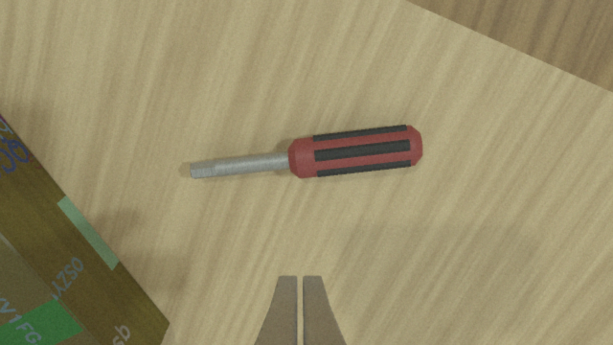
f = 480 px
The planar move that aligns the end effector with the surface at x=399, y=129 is 1.4 inches to the right and 0.1 inches up.
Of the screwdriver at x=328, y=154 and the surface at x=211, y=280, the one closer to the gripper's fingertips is the screwdriver at x=328, y=154.
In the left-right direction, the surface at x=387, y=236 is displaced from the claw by 1.5 inches to the right.
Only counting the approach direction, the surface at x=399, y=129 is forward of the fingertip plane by 3.6 inches.
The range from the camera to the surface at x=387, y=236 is 8.0 inches.
